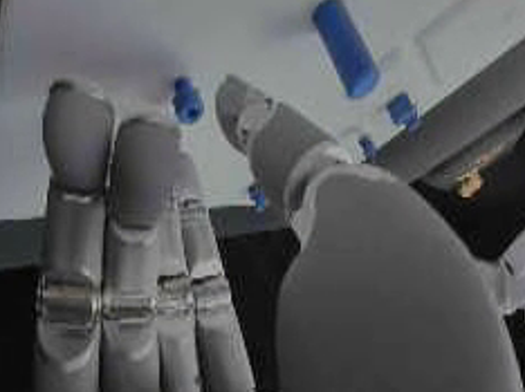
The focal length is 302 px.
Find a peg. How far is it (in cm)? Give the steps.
Pixel: (341, 43)
Edges: (324, 1), (367, 92)
Apparent size = sqrt((367 - 324)^2 + (92 - 1)^2) = 101 px
True size: about 4.0 cm
Depth = focal length * true size / apparent size = 302 * 4.0 / 101 = 12.0 cm
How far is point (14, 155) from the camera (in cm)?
12.2
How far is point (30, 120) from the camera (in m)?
0.110
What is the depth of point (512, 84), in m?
0.360
